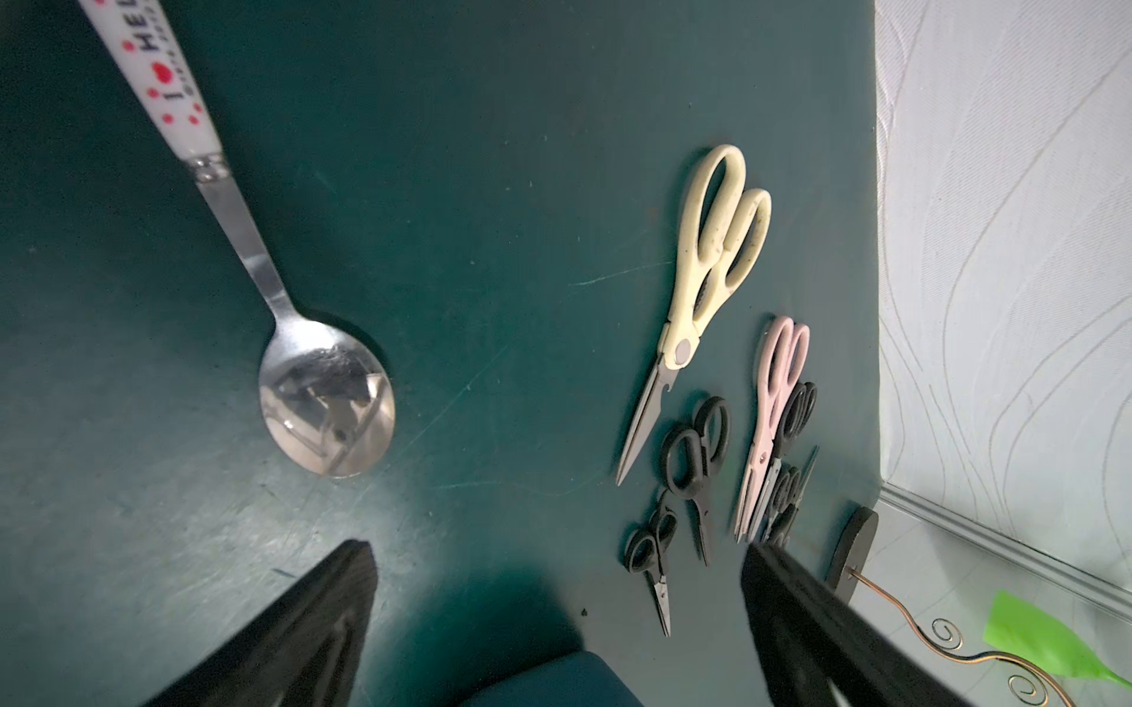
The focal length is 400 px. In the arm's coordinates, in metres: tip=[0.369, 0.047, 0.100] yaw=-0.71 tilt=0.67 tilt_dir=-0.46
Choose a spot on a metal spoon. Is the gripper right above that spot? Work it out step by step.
Metal spoon: at (324, 381)
Going straight down, the gripper lands at: (431, 420)
Offset right in the picture ≈ -0.035 m
Offset up in the picture ≈ 0.028 m
Picture right, in the arm's axes = (cos(yaw), sin(yaw)) = (cos(-0.71), sin(-0.71)) = (0.758, -0.652)
Picture up, in the arm's axes = (-sin(yaw), cos(yaw)) = (0.652, 0.758)
Move = offset right × picture right + offset up × picture up = -0.035 × (0.758, -0.652) + 0.028 × (0.652, 0.758) = (-0.008, 0.044) m
Target = tip + move = (0.369, 0.047) + (-0.008, 0.044) = (0.361, 0.091) m
Distance to move = √((-0.008)² + 0.044²) = 0.045 m
Lined up (within 0.02 m)? 0.045 ≥ 0.02, so no
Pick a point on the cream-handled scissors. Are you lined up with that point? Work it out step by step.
Cream-handled scissors: at (713, 268)
Going straight down, the gripper lands at: (431, 420)
Offset right in the picture ≈ 0.175 m
Offset up in the picture ≈ 0.044 m
Picture right, in the arm's axes = (cos(yaw), sin(yaw)) = (cos(-0.71), sin(-0.71)) = (0.758, -0.652)
Picture up, in the arm's axes = (-sin(yaw), cos(yaw)) = (0.652, 0.758)
Move = offset right × picture right + offset up × picture up = 0.175 × (0.758, -0.652) + 0.044 × (0.652, 0.758) = (0.161, -0.081) m
Target = tip + move = (0.369, 0.047) + (0.161, -0.081) = (0.530, -0.034) m
Distance to move = √(0.161² + (-0.081)²) = 0.180 m
Lined up (within 0.02 m)? 0.180 ≥ 0.02, so no
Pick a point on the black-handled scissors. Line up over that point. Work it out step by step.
Black-handled scissors: at (705, 450)
Going straight down, the gripper lands at: (431, 420)
Offset right in the picture ≈ 0.190 m
Offset up in the picture ≈ -0.080 m
Picture right, in the arm's axes = (cos(yaw), sin(yaw)) = (cos(-0.71), sin(-0.71)) = (0.758, -0.652)
Picture up, in the arm's axes = (-sin(yaw), cos(yaw)) = (0.652, 0.758)
Move = offset right × picture right + offset up × picture up = 0.190 × (0.758, -0.652) + (-0.080) × (0.652, 0.758) = (0.092, -0.185) m
Target = tip + move = (0.369, 0.047) + (0.092, -0.185) = (0.461, -0.138) m
Distance to move = √(0.092² + (-0.185)²) = 0.207 m
Lined up before the move (within 0.02 m)? 0.207 ≥ 0.02, so no
